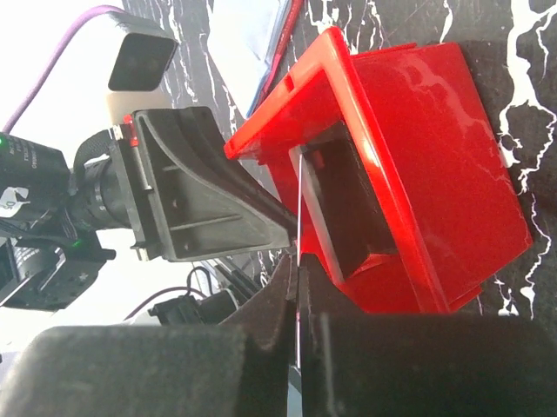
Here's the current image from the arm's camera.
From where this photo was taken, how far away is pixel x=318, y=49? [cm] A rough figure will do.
13 cm

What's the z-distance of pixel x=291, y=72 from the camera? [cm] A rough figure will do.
15 cm

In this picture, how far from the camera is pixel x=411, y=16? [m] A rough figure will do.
0.19 m

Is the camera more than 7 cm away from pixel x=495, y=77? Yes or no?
yes

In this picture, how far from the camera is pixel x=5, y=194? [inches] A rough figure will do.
10 in

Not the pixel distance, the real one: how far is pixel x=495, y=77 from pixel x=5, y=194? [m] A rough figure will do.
0.29 m

